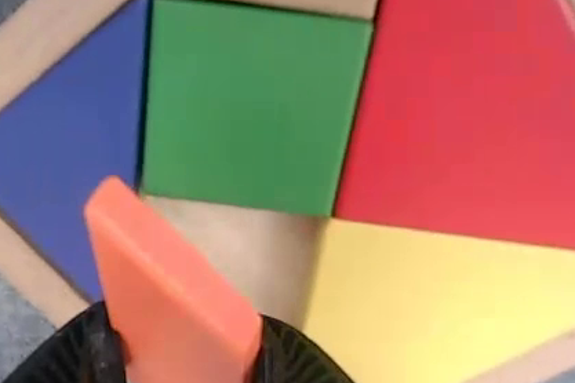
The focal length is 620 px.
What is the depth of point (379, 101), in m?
0.105
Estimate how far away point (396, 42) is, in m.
0.101
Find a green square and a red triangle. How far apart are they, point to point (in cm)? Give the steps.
Green square: pixel (253, 86), depth ≈ 10.5 cm
Red triangle: pixel (494, 132), depth ≈ 10.7 cm
Gap in the image plane ≈ 4.2 cm
Depth gap = 10.7 - 10.5 = 0.2 cm
Distance = √(gap in the image plane² + depth gap²) = √(4.2² + 0.2²) = 4.2 cm
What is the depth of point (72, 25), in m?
0.103
